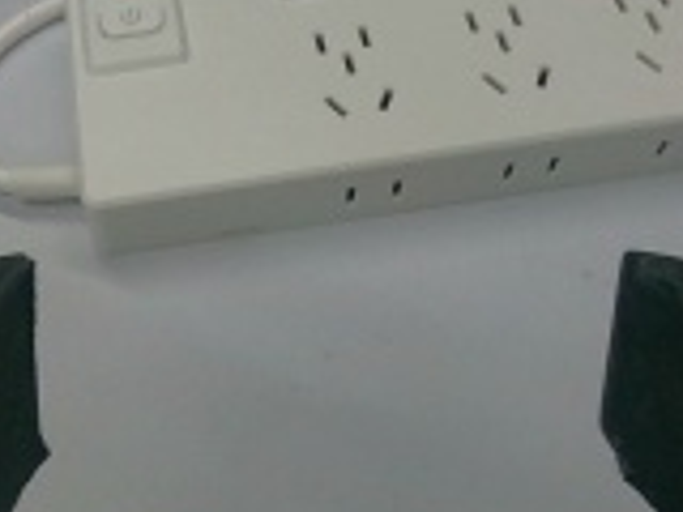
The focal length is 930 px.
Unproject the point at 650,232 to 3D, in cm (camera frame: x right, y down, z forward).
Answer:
(8.4, -0.6, 26.6)

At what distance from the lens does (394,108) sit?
25.3 cm

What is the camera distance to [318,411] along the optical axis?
0.762ft

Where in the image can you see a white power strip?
(454,87)

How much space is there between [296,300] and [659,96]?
0.366ft

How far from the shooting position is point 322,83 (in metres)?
0.255

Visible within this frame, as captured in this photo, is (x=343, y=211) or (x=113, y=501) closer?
(x=113, y=501)

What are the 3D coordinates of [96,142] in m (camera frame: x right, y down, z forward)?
(-0.066, -0.030, 0.243)

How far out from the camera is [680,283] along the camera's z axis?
9.7 centimetres

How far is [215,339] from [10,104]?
0.339 ft

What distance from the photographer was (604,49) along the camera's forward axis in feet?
0.874

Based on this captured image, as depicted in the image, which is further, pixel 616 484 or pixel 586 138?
pixel 586 138

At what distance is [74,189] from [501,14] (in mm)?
131

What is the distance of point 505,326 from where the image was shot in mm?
248

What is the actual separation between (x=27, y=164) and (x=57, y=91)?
2.9 cm

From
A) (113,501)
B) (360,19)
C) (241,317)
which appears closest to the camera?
(113,501)

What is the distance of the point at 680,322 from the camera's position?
93 mm

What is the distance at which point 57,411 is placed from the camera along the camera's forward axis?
0.228 meters
